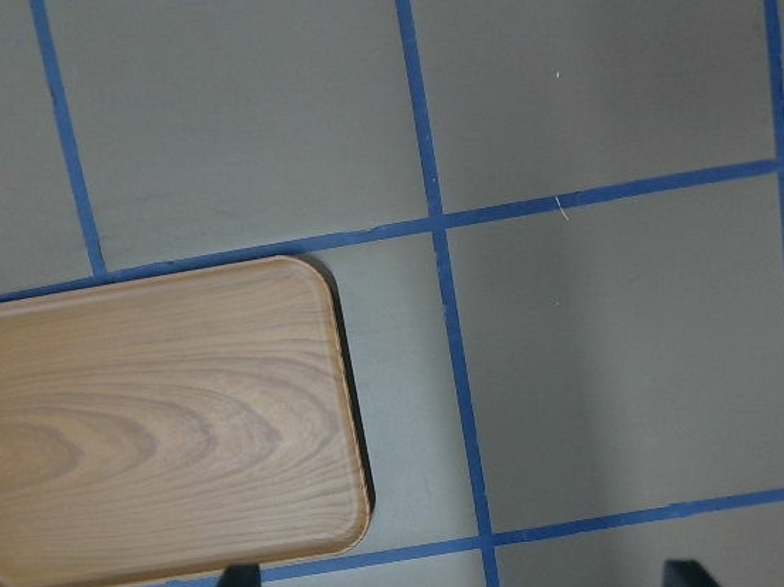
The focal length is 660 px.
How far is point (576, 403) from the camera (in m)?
0.478
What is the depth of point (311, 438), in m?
0.481
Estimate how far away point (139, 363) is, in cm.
47.4
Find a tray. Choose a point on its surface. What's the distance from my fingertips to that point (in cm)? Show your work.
Where the fingertips would meet: pixel (457, 578), depth ~ 16.0 cm
Tray: pixel (152, 428), depth ~ 48.1 cm
Forward = object depth - fingertip depth = 48.1 - 16.0 = 32.1 cm
Right of the fingertips ~ -20.0 cm
Down from the fingertips ~ 0.7 cm
Straight-line distance = sqrt(forward**2 + right**2 + down**2) = sqrt(32.1**2 + (-20.0)**2 + 0.7**2) = 37.8 cm
